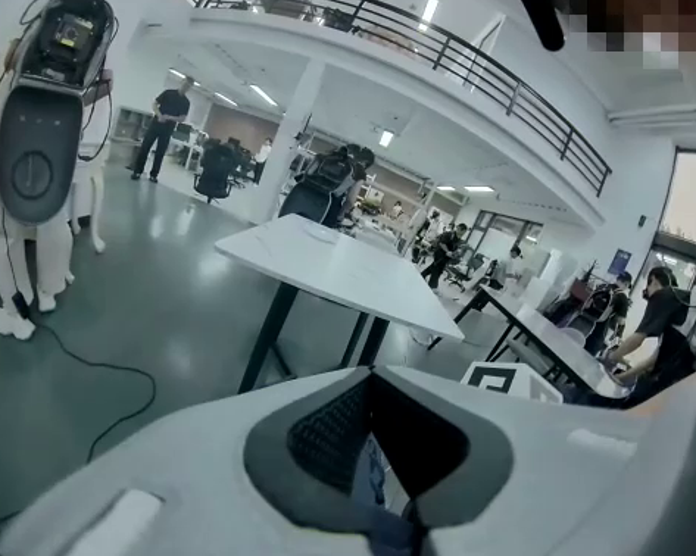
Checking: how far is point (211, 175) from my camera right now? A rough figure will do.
Around 3.1 m.
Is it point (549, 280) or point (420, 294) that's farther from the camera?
Point (549, 280).
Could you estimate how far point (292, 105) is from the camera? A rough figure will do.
I'd say 2.4 m.
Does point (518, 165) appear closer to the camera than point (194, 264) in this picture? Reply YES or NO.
NO
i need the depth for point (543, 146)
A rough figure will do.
Somewhere near 2.2 m.
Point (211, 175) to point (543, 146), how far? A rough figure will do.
Looks like 5.2 m.
